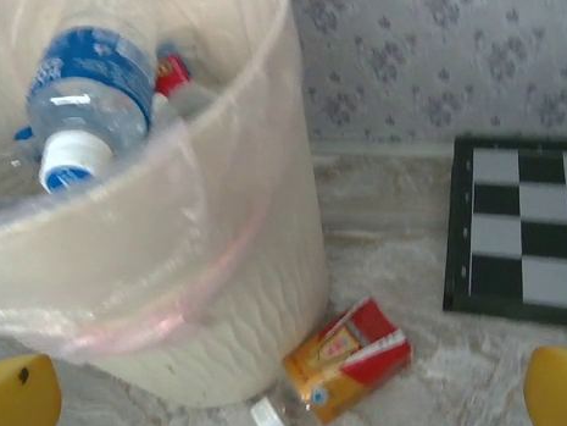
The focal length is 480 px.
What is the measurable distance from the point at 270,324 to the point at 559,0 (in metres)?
0.37

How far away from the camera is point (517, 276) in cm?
38.9

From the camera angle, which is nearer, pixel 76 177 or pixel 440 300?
pixel 76 177

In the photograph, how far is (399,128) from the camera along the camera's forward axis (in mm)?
564

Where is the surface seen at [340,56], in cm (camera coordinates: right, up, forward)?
(6.1, 16.7, 50.1)

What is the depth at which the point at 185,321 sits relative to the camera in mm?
253

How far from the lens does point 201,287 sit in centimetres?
24.0

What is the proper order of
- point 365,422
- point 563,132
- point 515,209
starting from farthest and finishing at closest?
1. point 563,132
2. point 515,209
3. point 365,422

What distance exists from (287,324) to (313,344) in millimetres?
36

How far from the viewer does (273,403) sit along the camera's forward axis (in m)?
0.37

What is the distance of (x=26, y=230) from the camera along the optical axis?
0.560 feet

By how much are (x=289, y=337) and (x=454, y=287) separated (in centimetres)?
14.3

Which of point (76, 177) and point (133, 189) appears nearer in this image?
point (133, 189)

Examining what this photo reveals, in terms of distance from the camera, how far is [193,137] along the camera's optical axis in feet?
0.59

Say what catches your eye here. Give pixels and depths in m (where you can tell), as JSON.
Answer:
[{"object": "crinkled clear liner", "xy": [79, 267]}, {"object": "bin", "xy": [255, 280], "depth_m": 0.279}]

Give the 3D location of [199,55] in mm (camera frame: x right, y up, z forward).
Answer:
(-70, 130, 389)

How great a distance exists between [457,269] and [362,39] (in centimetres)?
24.6

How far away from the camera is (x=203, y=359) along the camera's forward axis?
0.31 metres
